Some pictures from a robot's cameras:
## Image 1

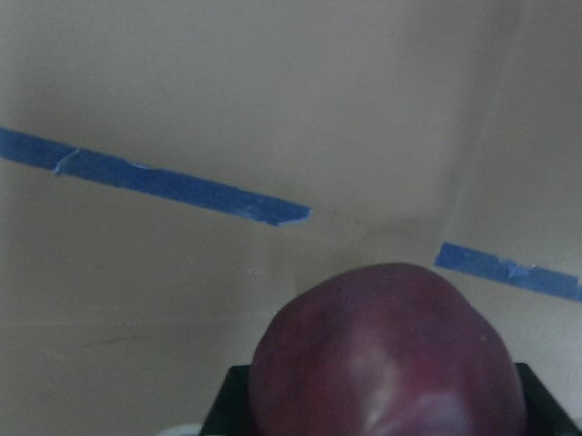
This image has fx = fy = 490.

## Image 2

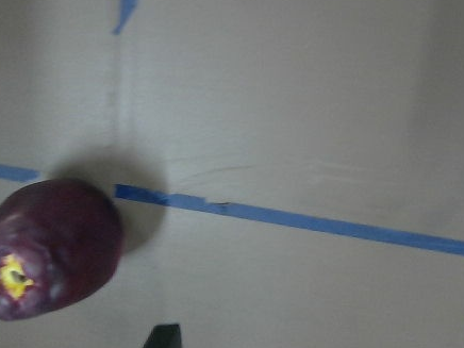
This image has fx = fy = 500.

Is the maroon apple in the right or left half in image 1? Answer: Right
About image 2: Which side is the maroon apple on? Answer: Left
